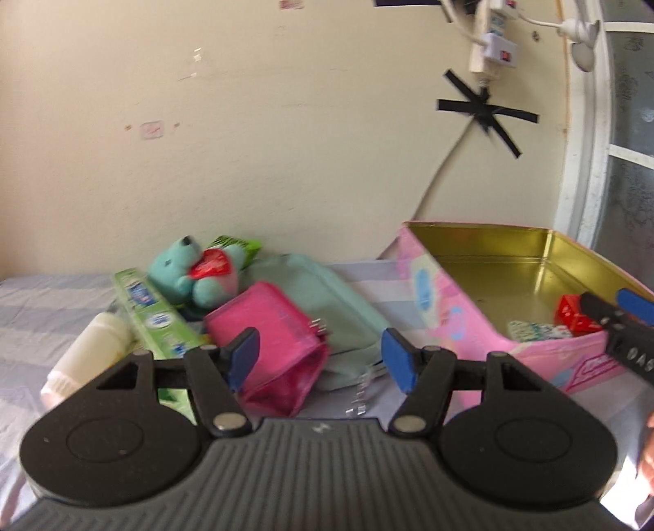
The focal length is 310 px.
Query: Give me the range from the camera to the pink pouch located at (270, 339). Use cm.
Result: Maybe 21.1 centimeters.
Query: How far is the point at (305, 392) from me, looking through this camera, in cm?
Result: Somewhere near 20.8 centimeters.
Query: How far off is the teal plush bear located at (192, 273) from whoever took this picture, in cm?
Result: It's 28.7 centimeters away.
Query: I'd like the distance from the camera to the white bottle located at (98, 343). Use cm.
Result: It's about 20.1 centimeters away.
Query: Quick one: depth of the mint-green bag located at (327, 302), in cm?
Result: Estimated at 32.5 centimeters.
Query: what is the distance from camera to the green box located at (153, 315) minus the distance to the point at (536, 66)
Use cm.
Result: Close to -16.8 centimeters.
